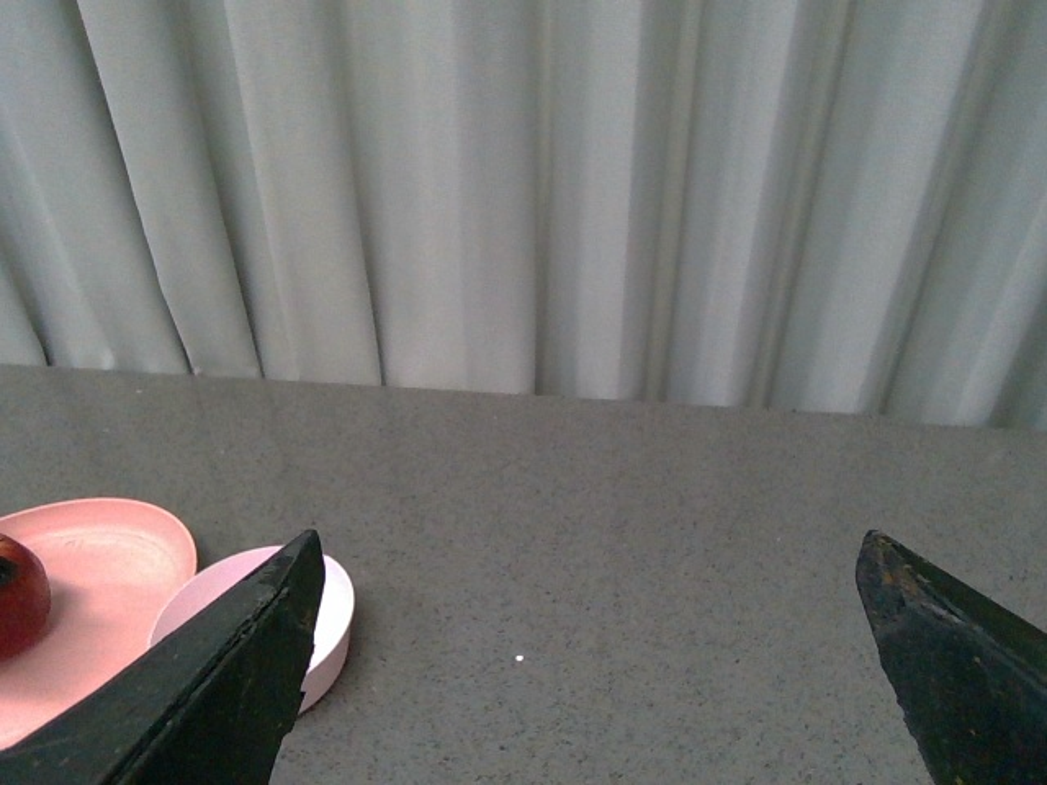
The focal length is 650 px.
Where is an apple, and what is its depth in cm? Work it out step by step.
Pixel: (23, 579)
Opposite edges: (25, 547), (25, 648)
Span in the image = 648 - 547 = 101 px
True span ≈ 6.6 cm
Distance = focal length × true span / span in the image = 650 × 6.6 / 101 = 42.5 cm
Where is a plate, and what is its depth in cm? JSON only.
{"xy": [118, 556], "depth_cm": 50.5}
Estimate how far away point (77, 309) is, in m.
0.73
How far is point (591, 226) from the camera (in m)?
0.64
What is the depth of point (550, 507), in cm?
55.8
